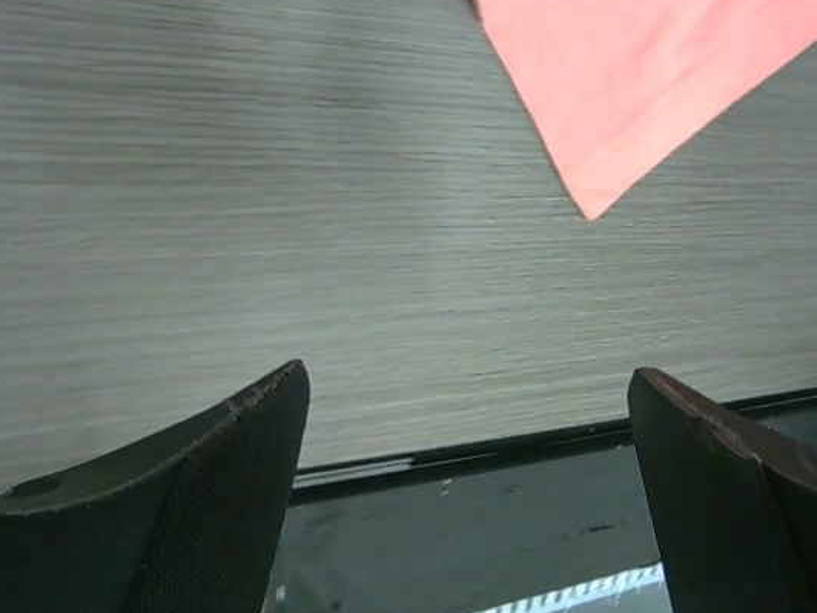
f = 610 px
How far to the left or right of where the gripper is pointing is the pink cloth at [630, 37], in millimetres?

64 right

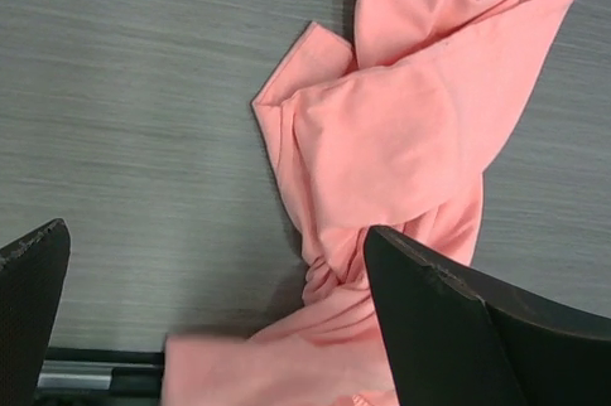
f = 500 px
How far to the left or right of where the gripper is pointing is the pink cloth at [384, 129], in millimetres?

108 right

